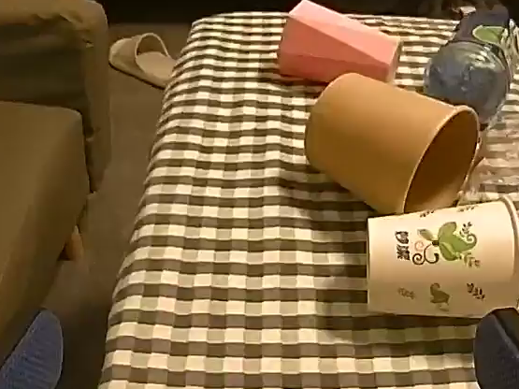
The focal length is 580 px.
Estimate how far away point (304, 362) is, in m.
0.295
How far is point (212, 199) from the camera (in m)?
0.388
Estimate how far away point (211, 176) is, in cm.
40.7
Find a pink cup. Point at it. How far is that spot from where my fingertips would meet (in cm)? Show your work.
Where the fingertips would meet: at (267, 307), depth ~ 13.1 cm
Pink cup: at (338, 53), depth ~ 46.9 cm
Forward = object depth - fingertip depth = 46.9 - 13.1 = 33.8 cm
Right of the fingertips ~ 5.8 cm
Down from the fingertips ~ -12.1 cm
Straight-line distance = sqrt(forward**2 + right**2 + down**2) = sqrt(33.8**2 + 5.8**2 + (-12.1)**2) = 36.4 cm
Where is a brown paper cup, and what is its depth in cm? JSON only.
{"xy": [394, 142], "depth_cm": 33.0}
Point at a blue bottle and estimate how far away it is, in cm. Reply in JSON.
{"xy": [471, 69], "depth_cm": 43.9}
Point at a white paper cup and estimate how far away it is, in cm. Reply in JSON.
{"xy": [443, 256], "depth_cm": 28.3}
